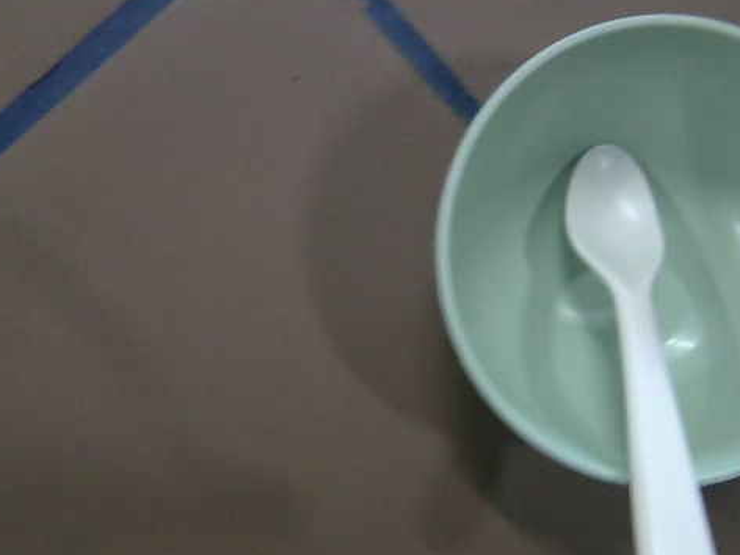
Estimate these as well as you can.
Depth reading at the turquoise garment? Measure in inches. not in the image
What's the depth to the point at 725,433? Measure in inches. 8.6 inches
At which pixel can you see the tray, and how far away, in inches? no tray in view
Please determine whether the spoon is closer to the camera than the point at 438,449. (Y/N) Y
